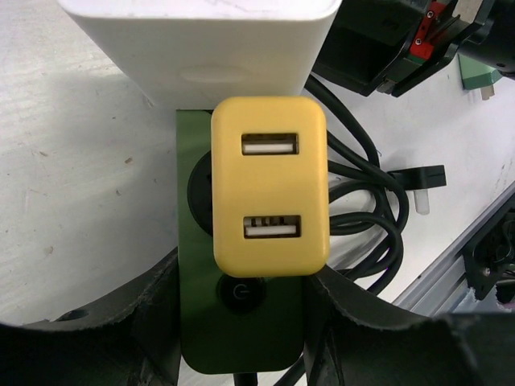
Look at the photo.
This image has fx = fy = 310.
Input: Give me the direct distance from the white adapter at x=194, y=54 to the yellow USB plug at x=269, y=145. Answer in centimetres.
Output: 3 centimetres
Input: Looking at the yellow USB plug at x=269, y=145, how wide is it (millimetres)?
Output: 27 millimetres
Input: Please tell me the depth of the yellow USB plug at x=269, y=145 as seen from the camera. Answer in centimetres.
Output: 8 centimetres
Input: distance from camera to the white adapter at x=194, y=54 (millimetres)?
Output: 68 millimetres
